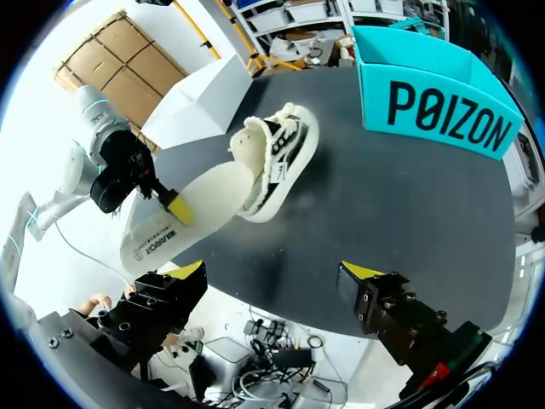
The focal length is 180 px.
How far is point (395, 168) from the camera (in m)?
0.27
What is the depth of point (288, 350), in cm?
69.9
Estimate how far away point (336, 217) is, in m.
0.28
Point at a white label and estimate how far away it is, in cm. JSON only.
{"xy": [278, 170], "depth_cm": 29.0}
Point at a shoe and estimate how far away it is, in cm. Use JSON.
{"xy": [277, 145], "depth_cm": 26.9}
